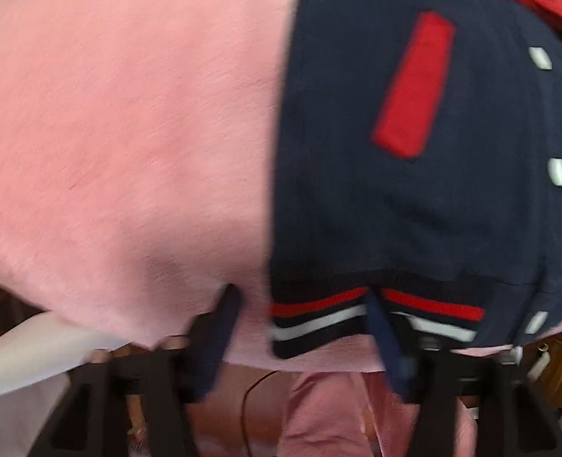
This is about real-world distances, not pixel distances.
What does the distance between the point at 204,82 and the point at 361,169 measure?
7.4cm

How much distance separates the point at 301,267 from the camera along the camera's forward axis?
11.1 centimetres

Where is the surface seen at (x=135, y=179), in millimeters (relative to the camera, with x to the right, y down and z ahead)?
(-62, -20, 103)

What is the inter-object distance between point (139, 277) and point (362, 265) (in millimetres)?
101

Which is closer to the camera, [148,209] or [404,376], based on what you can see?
[404,376]

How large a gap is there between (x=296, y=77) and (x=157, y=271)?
0.101 m

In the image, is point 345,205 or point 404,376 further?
point 345,205

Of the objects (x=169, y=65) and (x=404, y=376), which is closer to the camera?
(x=404, y=376)

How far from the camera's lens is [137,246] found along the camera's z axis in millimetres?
109

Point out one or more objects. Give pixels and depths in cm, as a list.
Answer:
- pink plush bed cover (109, 134): 10.0 cm
- navy varsity jacket (439, 182): 9.8 cm

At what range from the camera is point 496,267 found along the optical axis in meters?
0.104

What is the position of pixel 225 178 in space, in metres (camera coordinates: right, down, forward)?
(-0.022, -0.019, 0.102)

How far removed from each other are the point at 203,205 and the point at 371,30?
0.336ft

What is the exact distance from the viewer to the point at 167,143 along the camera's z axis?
10.0 centimetres

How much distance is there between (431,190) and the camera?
9.9cm

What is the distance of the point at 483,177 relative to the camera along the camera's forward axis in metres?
0.096

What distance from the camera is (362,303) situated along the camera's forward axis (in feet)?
0.372

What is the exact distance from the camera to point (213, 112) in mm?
99
